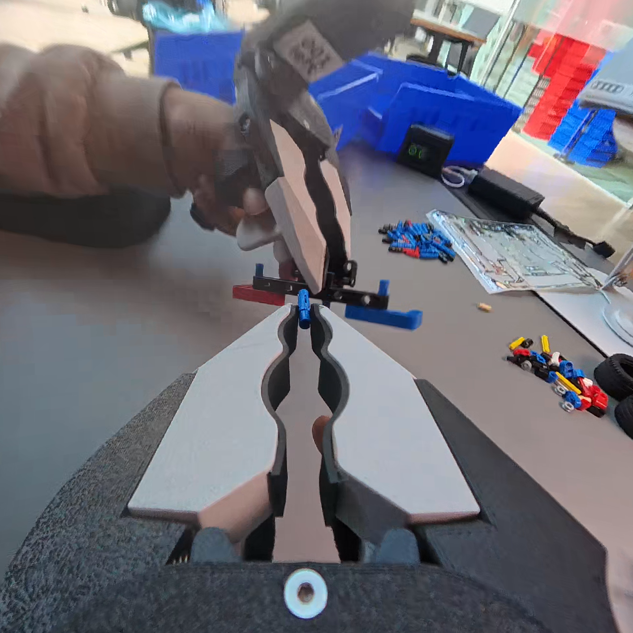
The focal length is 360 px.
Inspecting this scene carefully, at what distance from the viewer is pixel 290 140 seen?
226 mm

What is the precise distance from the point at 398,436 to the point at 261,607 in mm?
43

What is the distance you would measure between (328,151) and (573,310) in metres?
0.33

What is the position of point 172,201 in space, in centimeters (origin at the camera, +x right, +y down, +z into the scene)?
(-15.1, -11.8, 38.5)

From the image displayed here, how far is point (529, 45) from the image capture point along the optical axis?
15.381 feet

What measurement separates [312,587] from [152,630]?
0.84 inches

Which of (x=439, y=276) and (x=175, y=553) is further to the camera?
(x=439, y=276)

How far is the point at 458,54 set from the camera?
11.440 feet

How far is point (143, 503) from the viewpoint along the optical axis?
62mm

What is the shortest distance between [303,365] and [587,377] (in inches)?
10.49

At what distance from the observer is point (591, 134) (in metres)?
4.17

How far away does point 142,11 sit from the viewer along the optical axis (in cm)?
234.6

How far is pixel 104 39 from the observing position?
3.21 m

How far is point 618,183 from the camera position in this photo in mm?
4038

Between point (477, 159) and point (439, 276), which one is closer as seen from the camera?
point (439, 276)

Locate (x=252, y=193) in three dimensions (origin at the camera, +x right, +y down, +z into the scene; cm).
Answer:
(-3.9, -7.4, 22.7)
